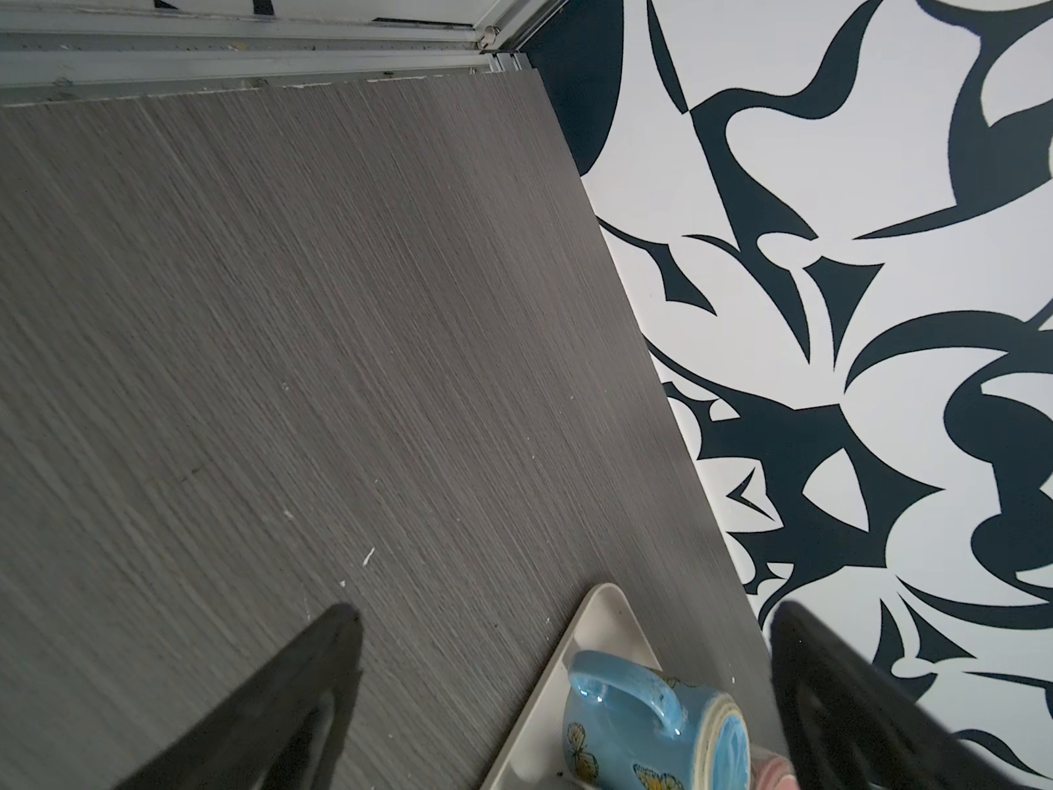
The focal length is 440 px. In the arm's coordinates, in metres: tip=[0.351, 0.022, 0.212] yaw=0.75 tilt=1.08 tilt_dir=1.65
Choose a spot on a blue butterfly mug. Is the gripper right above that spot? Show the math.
Blue butterfly mug: pixel (651, 733)
Where the gripper would land: (258, 570)
Error right in the picture ~ 0.222 m
Error up in the picture ~ -0.105 m
Picture right, in the arm's axes = (cos(yaw), sin(yaw)) = (cos(0.75), sin(0.75)) = (0.732, 0.682)
Picture up, in the arm's axes = (-sin(yaw), cos(yaw)) = (-0.682, 0.732)
Move = error right * picture right + error up * picture up = 0.222 * (0.732, 0.682) + (-0.105) * (-0.682, 0.732) = (0.234, 0.075) m
New position = tip + move = (0.351, 0.022) + (0.234, 0.075) = (0.585, 0.097) m
Distance to move = sqrt(0.234**2 + 0.075**2) = 0.246 m
Lined up (within 0.02 m)? 0.246 >= 0.02, so no
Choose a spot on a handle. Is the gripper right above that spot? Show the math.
Handle: pixel (599, 670)
Where the gripper would land: (258, 570)
Error right in the picture ~ 0.208 m
Error up in the picture ~ -0.073 m
Picture right, in the arm's axes = (cos(yaw), sin(yaw)) = (cos(0.75), sin(0.75)) = (0.732, 0.682)
Picture up, in the arm's axes = (-sin(yaw), cos(yaw)) = (-0.682, 0.732)
Move = error right * picture right + error up * picture up = 0.208 * (0.732, 0.682) + (-0.073) * (-0.682, 0.732) = (0.202, 0.088) m
New position = tip + move = (0.351, 0.022) + (0.202, 0.088) = (0.553, 0.110) m
Distance to move = sqrt(0.202**2 + 0.088**2) = 0.220 m
Lined up (within 0.02 m)? 0.220 >= 0.02, so no
